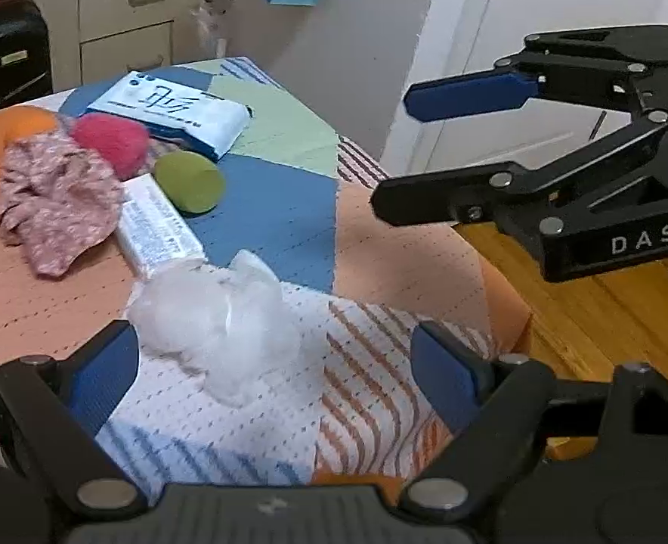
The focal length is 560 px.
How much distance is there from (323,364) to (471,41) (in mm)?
810

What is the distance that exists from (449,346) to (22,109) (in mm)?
435

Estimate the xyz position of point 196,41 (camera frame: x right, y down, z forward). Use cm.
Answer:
(-32.0, -54.1, 122.7)

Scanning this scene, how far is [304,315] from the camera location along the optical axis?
1.144 ft

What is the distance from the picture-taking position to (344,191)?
44.0 centimetres

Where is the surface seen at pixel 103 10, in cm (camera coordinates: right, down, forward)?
(-50.5, -57.1, 107.5)

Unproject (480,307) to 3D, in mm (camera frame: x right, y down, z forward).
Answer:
(104, 27, 393)

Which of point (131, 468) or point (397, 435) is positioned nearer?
point (131, 468)

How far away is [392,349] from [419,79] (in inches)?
27.92

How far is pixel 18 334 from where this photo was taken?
286 mm

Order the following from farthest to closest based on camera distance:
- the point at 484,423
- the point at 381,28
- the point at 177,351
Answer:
the point at 381,28
the point at 177,351
the point at 484,423

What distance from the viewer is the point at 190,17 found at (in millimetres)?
1185

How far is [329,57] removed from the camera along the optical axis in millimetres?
1039

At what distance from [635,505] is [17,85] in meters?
1.00

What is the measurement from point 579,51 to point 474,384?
0.562ft

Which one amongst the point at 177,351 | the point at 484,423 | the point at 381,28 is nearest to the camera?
the point at 484,423

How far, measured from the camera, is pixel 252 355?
29.4 centimetres

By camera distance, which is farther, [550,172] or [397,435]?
[397,435]

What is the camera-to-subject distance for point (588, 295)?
138.1 centimetres

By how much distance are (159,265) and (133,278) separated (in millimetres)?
26

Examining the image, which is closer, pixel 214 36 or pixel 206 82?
pixel 206 82

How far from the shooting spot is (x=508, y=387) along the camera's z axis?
0.09 meters

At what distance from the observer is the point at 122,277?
13.18 inches
